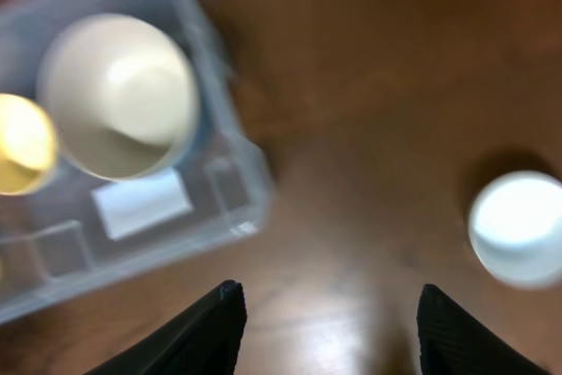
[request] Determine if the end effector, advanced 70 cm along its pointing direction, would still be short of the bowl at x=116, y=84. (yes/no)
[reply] no
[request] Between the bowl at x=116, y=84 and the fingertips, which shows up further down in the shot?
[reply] the fingertips
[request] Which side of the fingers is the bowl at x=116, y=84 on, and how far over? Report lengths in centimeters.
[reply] left: 25.2 cm
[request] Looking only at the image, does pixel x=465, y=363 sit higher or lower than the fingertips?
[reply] lower
